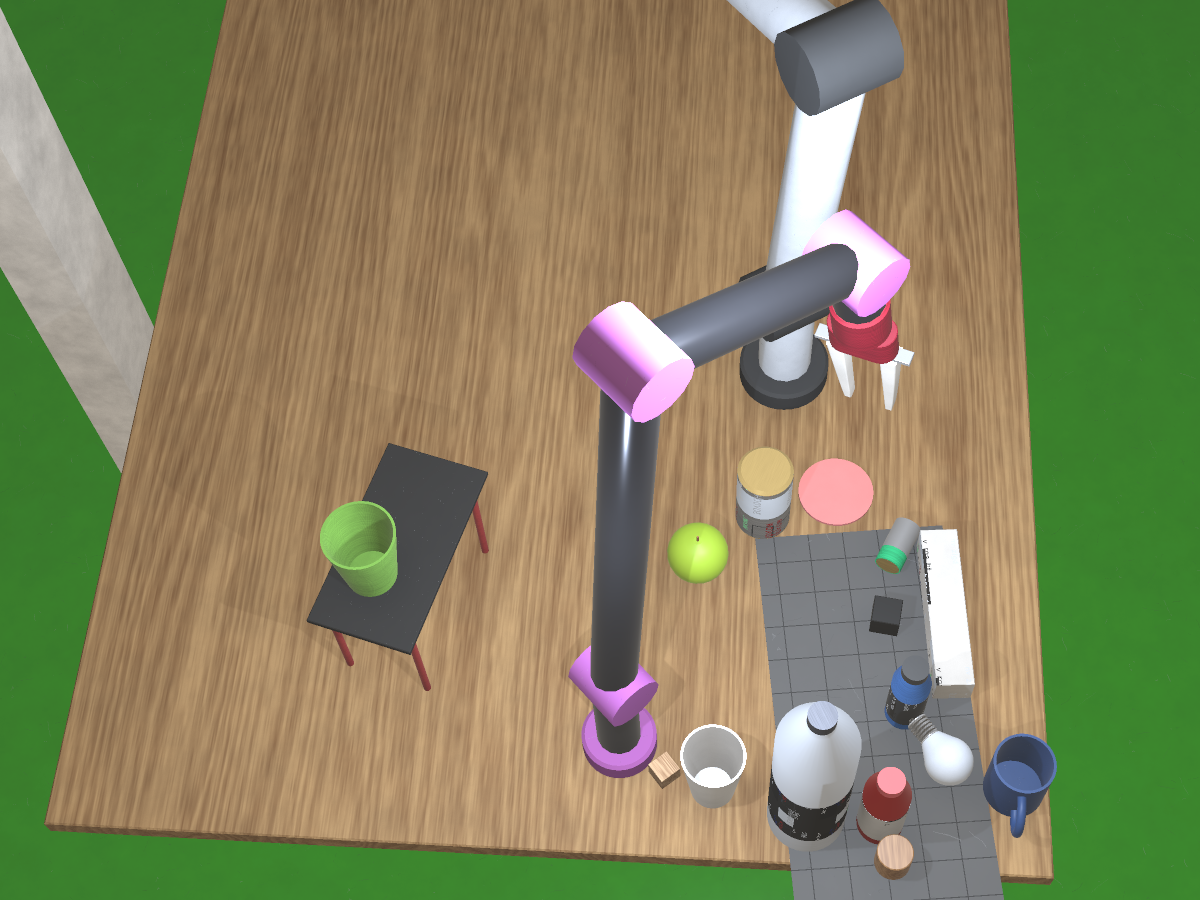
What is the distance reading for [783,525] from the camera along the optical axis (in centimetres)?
219.4

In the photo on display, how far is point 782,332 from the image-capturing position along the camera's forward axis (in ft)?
7.011

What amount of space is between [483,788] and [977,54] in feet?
4.131

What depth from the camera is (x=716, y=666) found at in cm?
213.2

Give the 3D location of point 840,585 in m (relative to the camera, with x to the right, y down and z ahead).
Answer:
(0.289, 0.163, 2.174)

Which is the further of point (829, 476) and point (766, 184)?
point (766, 184)

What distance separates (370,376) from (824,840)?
837 millimetres

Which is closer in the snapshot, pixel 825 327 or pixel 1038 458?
pixel 825 327

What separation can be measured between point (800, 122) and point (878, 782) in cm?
69.1

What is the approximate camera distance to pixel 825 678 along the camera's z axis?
2118mm

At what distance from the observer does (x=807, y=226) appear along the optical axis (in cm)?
195.6

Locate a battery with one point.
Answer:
(897, 545)

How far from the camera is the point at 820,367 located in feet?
7.492

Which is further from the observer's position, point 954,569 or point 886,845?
point 954,569

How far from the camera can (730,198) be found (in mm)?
2461

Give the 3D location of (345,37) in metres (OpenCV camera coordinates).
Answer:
(-0.370, -0.600, 2.633)

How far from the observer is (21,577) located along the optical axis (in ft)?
10.406

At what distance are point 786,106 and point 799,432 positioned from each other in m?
0.525

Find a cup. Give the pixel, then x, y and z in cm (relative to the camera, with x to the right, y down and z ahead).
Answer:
[362, 545], at (-26.5, 10.7, 202.0)
